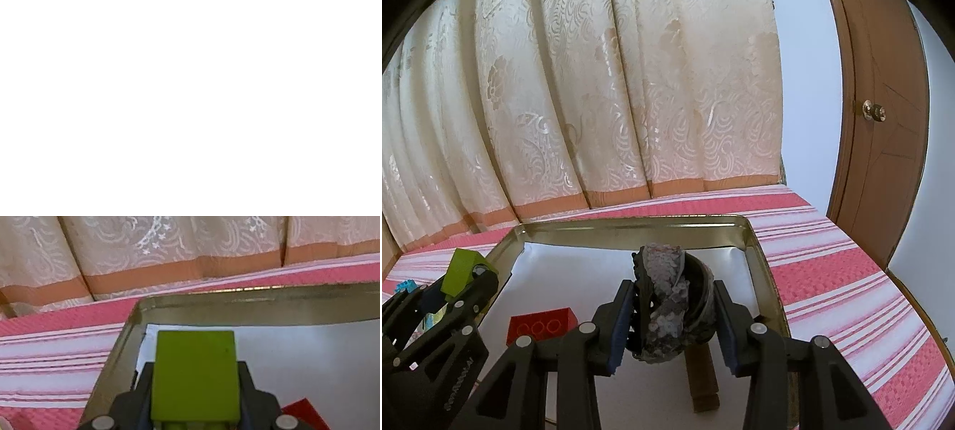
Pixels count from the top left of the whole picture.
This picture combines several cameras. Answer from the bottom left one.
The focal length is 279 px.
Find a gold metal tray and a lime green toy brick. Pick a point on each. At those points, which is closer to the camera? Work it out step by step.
Gold metal tray: at (276, 301), depth ≈ 24.4 cm
Lime green toy brick: at (196, 380), depth ≈ 9.7 cm
Compare the depths: 9.7 < 24.4
Closer: lime green toy brick
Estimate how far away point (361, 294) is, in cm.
23.2
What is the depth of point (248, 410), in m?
0.084
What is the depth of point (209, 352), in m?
0.104
